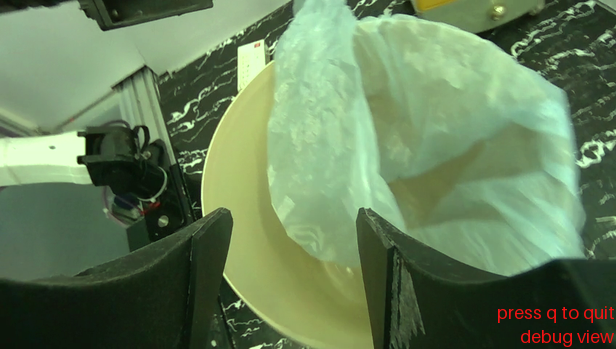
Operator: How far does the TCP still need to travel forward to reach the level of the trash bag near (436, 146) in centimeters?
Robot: Roughly 9.8 cm.
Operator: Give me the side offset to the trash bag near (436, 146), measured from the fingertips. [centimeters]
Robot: 11.2 cm right.
